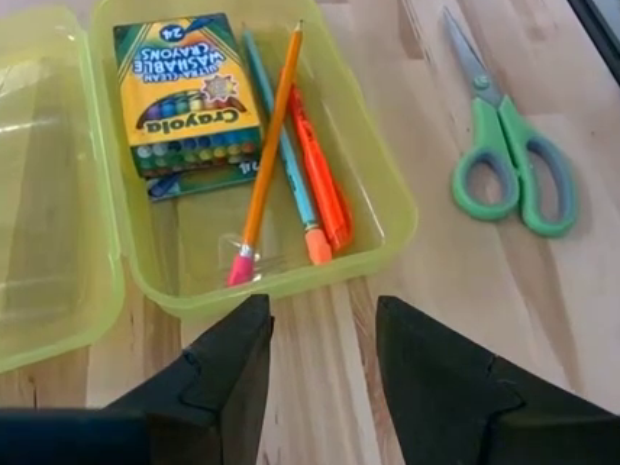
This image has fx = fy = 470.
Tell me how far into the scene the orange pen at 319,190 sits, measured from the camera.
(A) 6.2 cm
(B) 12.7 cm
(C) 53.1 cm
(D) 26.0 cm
D
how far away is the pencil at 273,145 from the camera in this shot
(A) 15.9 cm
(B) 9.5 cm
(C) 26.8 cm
C
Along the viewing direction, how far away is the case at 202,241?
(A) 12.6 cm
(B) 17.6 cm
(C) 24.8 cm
C
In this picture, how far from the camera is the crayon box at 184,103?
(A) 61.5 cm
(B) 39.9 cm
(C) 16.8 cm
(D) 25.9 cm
D
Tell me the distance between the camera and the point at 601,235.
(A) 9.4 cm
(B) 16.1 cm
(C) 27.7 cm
C
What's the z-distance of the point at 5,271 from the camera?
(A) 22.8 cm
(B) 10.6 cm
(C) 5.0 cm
A
